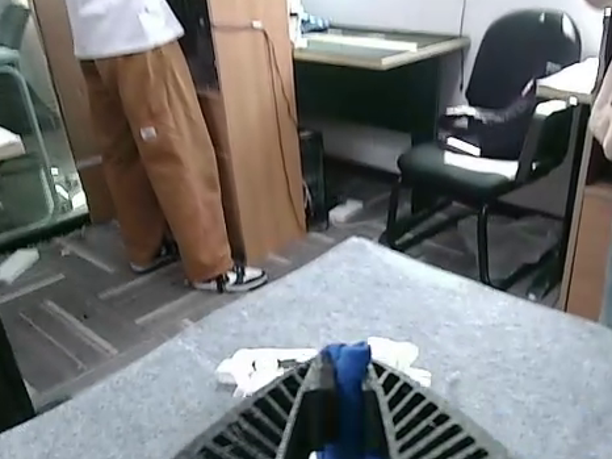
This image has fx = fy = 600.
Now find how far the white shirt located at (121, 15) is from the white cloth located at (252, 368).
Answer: Estimated: 1.5 m.
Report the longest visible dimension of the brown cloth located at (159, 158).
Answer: Somewhere around 0.7 m.
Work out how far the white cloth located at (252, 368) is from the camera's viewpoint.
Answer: The depth is 0.5 m.
